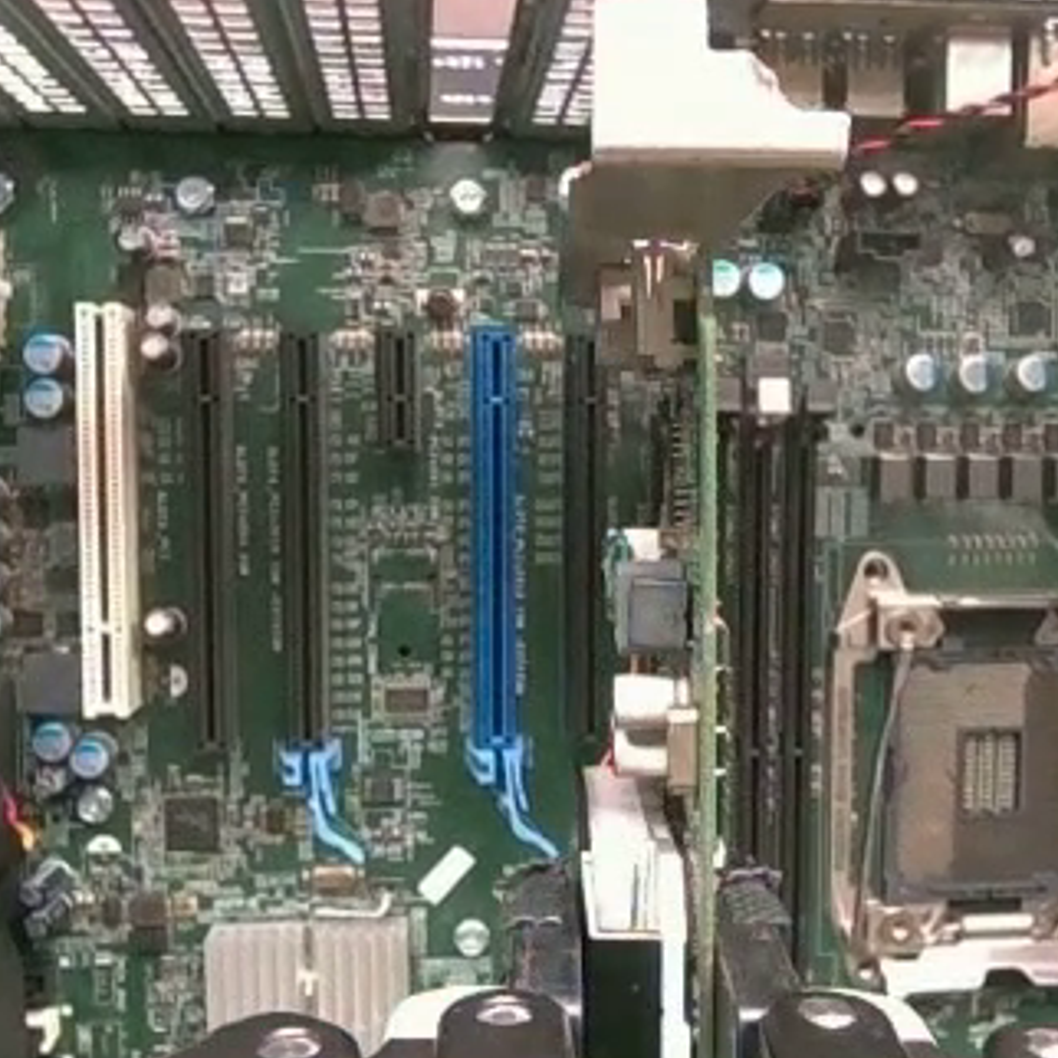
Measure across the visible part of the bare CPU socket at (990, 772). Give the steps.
Real span ≈ 5.6 cm
Opposite edges: (990, 655), (990, 892)
Apparent span = 892 − 655 = 237 px
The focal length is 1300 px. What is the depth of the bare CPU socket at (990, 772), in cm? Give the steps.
Distance from the camera = focal length × real span ÷ apparent span = 1300 × 5.6 ÷ 237 = 30.7 cm
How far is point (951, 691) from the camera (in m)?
0.300
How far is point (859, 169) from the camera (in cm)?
28.9
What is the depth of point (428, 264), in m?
0.284
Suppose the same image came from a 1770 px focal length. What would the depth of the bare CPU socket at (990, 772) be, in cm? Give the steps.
Distance from the camera = focal length × real span ÷ apparent span = 1770 × 5.6 ÷ 237 = 41.8 cm
